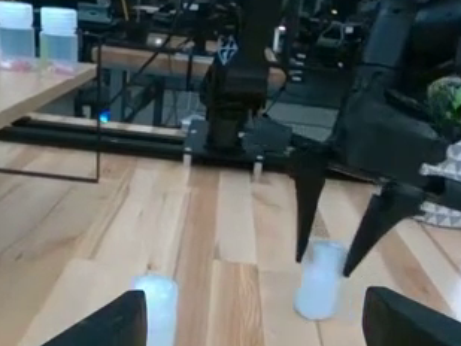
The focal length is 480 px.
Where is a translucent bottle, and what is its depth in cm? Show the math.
Location: (15, 12)
Endpoints: (17, 2), (17, 70)
Apparent size = 70 − 2 = 68 px
Actual size ≈ 6.0 cm
Distance from the camera = focal length × actual size / apparent size = 480 × 6.0 / 68 = 42.4 cm
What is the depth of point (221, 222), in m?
0.559
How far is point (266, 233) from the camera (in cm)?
54.6
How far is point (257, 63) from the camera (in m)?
0.659
